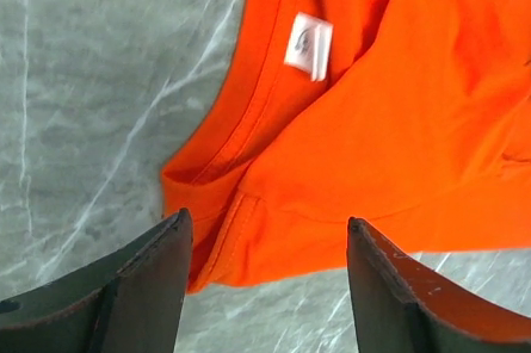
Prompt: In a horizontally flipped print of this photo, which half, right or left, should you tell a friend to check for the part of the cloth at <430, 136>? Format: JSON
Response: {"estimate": "left"}

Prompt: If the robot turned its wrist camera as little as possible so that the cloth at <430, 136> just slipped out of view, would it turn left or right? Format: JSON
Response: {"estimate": "left"}

